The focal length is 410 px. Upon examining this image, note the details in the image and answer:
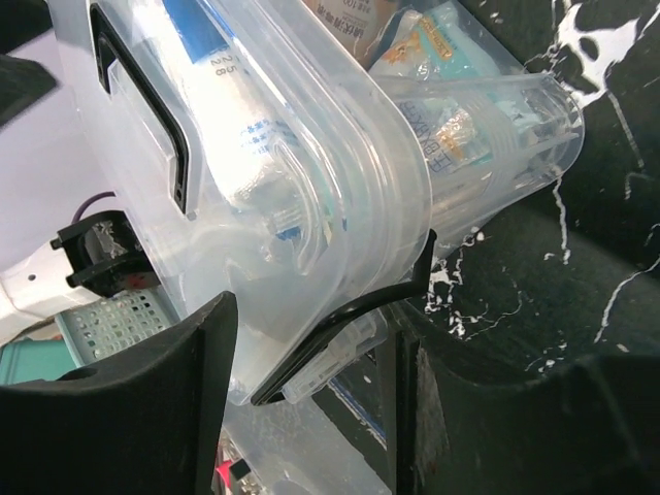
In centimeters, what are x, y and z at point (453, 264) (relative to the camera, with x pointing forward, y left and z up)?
(23.3, -7.0, -0.8)

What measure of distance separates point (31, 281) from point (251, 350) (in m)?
0.361

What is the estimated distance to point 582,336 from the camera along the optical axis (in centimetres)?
18.9

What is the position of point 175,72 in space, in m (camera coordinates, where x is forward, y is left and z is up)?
(0.123, 0.047, 0.055)

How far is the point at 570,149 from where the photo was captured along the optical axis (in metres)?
0.164

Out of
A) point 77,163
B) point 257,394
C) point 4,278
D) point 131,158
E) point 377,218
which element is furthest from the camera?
point 77,163

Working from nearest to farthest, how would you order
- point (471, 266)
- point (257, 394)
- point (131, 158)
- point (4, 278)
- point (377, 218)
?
point (377, 218) → point (257, 394) → point (131, 158) → point (471, 266) → point (4, 278)

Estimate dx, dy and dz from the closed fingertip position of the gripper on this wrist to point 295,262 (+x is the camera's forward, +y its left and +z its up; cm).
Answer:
(-3.5, 0.2, 1.4)

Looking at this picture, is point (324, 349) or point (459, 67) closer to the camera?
point (324, 349)

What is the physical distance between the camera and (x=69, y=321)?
72.3 cm

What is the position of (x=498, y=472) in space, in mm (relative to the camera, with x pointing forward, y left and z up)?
(54, -22, -30)

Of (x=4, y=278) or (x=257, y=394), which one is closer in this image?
(x=257, y=394)

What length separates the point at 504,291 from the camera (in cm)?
21.3

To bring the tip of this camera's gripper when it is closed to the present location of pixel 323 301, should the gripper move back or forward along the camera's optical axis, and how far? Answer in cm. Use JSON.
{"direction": "back", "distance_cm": 3.8}

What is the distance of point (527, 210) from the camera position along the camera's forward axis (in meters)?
0.190

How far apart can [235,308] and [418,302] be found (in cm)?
16.1

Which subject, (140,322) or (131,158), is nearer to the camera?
(131,158)

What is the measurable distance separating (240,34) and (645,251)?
0.548 ft

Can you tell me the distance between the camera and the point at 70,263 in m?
0.404

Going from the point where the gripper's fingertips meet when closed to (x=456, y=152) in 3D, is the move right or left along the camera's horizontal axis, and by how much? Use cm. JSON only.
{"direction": "right", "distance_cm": 5.0}

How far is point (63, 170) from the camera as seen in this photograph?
0.652 meters

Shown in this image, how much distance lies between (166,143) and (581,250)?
177mm

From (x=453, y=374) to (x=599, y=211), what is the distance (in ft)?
0.455

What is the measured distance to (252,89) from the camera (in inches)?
4.05

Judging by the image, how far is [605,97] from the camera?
0.153 metres

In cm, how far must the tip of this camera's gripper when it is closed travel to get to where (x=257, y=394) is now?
4.4
